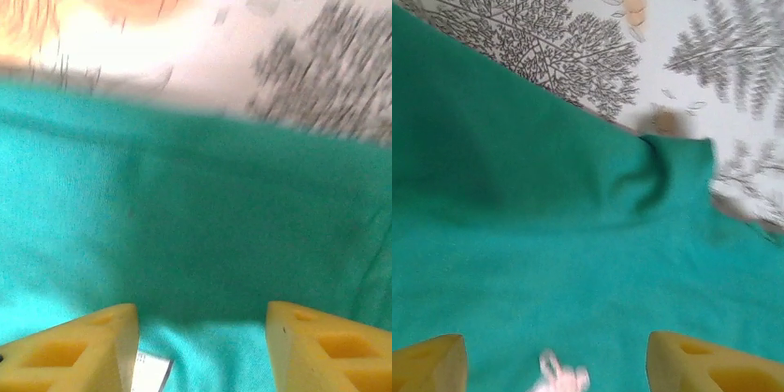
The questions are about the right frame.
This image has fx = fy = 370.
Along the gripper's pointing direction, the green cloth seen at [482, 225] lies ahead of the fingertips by 65 millimeters.
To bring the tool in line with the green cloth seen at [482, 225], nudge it left.
